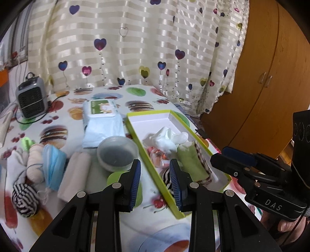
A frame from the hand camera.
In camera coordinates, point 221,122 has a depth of 91.8 centimeters.
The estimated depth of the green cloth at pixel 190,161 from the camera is 23.7 centimeters.
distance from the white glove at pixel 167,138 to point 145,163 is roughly 7.0 centimeters
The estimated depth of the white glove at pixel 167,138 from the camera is 23.8 centimeters.
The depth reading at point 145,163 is 24.5 centimeters.
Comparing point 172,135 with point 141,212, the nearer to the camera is point 141,212.
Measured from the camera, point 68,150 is 21.8 centimeters away.
